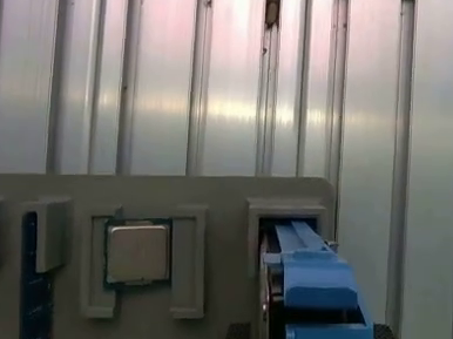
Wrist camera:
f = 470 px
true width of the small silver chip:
31 mm
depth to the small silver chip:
247 mm
